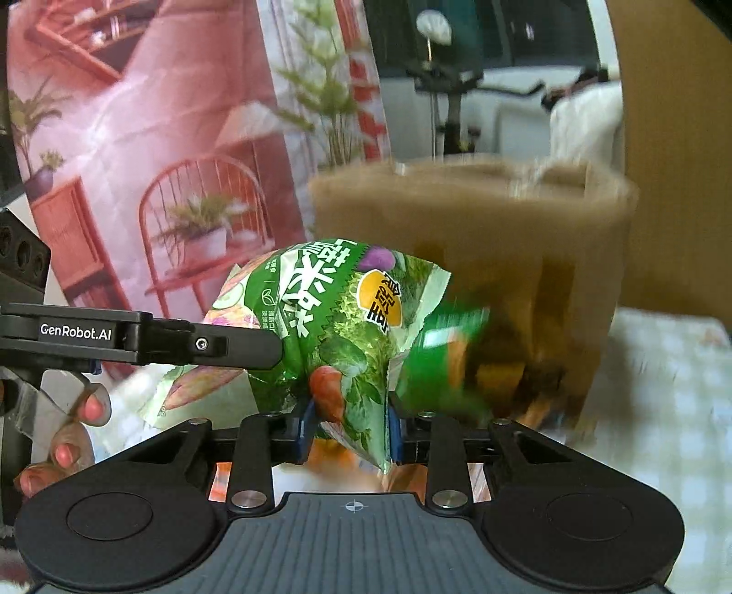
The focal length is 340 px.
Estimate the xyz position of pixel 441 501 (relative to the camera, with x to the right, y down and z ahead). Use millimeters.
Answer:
(17, 34, 56)

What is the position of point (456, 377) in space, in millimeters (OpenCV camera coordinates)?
(89, 52, 280)

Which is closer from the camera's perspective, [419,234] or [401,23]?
[419,234]

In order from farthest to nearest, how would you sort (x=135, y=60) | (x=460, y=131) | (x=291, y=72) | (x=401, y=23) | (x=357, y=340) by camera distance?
(x=401, y=23), (x=460, y=131), (x=291, y=72), (x=135, y=60), (x=357, y=340)

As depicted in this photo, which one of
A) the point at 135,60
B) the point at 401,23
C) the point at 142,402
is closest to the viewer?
the point at 142,402

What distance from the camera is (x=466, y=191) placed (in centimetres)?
25.7

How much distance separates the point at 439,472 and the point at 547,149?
1.576 meters

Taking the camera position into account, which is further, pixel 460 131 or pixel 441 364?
pixel 460 131

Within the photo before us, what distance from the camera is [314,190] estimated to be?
13.47 inches

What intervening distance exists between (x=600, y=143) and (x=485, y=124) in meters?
1.006

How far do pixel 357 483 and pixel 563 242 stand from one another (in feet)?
0.902

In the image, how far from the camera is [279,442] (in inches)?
3.49

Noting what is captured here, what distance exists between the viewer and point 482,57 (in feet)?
4.361

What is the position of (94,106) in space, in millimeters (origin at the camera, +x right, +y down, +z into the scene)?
(-791, -647, 679)

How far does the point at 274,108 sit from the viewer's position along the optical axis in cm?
97.9

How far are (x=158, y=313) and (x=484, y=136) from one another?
65.68 inches

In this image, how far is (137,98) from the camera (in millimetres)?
744

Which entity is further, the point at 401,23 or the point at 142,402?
the point at 401,23

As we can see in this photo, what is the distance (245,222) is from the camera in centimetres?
110.9

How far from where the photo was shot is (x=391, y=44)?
4.854ft

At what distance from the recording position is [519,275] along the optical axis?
0.260 meters

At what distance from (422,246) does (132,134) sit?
40.22 inches

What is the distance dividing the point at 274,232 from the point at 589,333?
3.576ft
